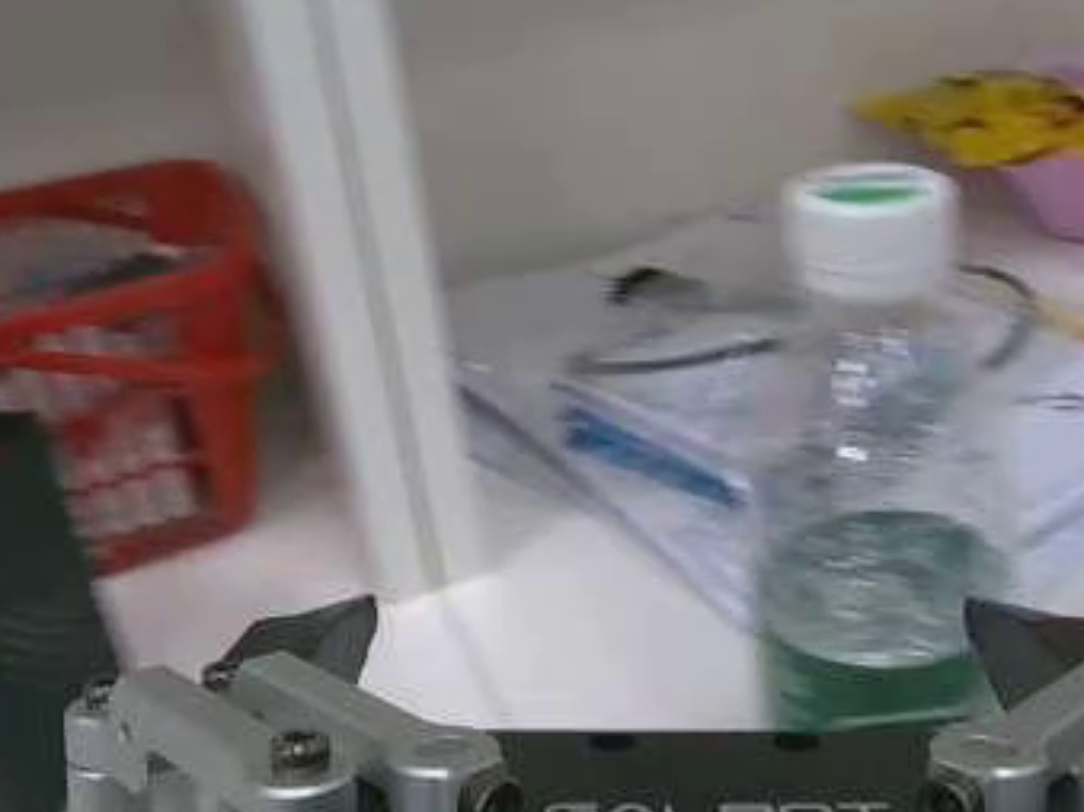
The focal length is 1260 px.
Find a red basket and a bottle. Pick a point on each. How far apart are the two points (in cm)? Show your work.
Red basket: pixel (196, 324), depth: about 43.8 cm
Bottle: pixel (877, 487), depth: about 25.2 cm
Gap in the image plane: about 20.2 cm
Depth gap = 43.8 - 25.2 = 18.6 cm
Straight-line distance = sqrt(gap in the image plane^2 + depth gap^2) = sqrt(20.2^2 + 18.6^2) = 27.5 cm
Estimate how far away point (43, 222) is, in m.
0.556
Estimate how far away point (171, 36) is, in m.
0.558
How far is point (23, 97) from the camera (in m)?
0.543
